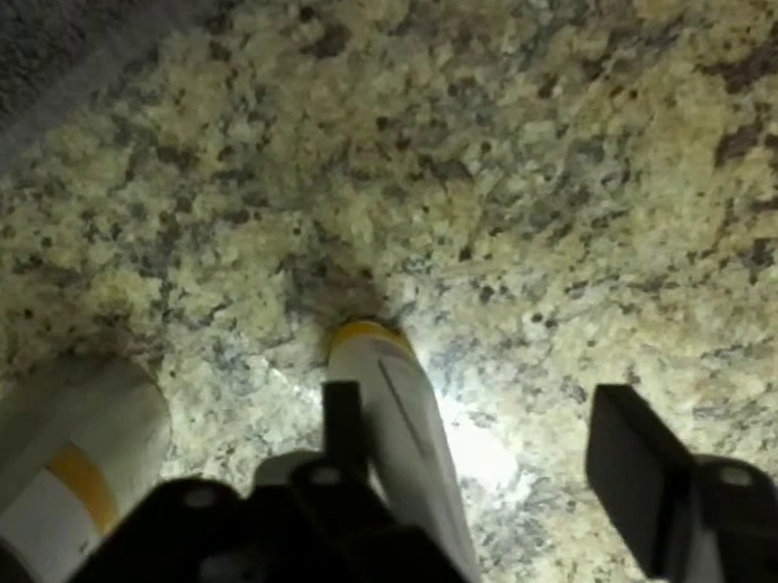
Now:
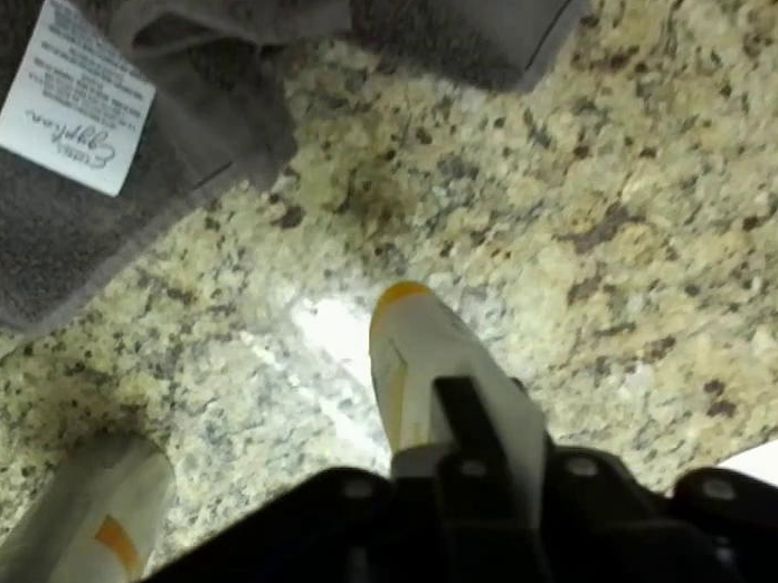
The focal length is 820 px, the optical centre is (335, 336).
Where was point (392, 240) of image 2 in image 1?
[472, 73]
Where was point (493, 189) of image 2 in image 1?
out of view
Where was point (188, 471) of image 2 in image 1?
[188, 409]
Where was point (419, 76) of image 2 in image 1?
out of view
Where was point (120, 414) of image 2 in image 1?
[92, 329]
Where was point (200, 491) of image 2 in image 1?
[205, 437]
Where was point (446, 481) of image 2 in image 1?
on the gripper
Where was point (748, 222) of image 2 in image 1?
out of view
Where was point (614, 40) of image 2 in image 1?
out of view
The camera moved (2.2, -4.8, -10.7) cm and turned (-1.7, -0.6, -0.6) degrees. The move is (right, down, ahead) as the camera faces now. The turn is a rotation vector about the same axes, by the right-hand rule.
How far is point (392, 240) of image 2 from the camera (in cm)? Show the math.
Match in image 1: (472, 73)
Lens distortion: small
With the camera's turn undone = (472, 73) rotated by (1.7, 0.6, 0.6) degrees = (485, 47)
Parallax in y = 47 - 240 = -193 px
Pixels from centre = 47 - 336 = -289 px
Depth = (focal length * move down - pixels from centre * move ahead) / parallax = (820 * (-4.8) - (-289) * (-10.7)) / (-193) = (-3936 - 3092.3) / (-193) = -7028.3 / (-193) = 36.4 cm
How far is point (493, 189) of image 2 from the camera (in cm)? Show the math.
Match in image 1: out of view, so can't triangulate
Depth by eye: about 35.8 cm
